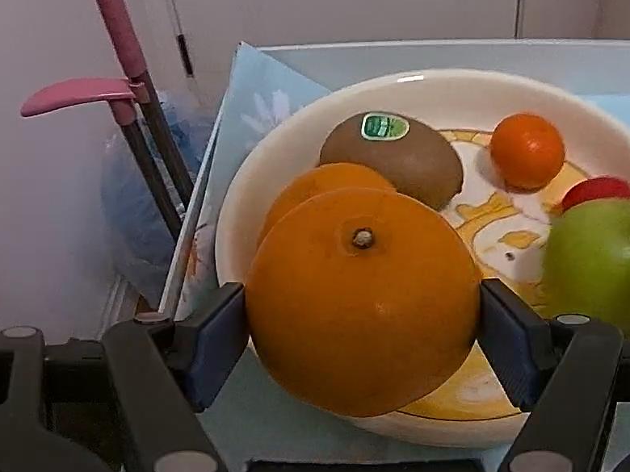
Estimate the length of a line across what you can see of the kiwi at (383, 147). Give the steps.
Physical size ≈ 6.2 cm
Edges: (334, 128), (462, 179)
Size in pixels = √((462 − 334)² + (179 − 128)²) = 138 px
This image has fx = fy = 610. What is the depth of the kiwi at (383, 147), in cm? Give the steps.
Distance = focal length × physical size / size in pixels = 610 × 6.2 / 138 = 27.4 cm
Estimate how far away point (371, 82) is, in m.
0.314
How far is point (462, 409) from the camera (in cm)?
20.7
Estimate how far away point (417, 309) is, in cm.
12.8
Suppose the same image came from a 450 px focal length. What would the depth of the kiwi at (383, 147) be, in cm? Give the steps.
Distance = focal length × physical size / size in pixels = 450 × 6.2 / 138 = 20.2 cm
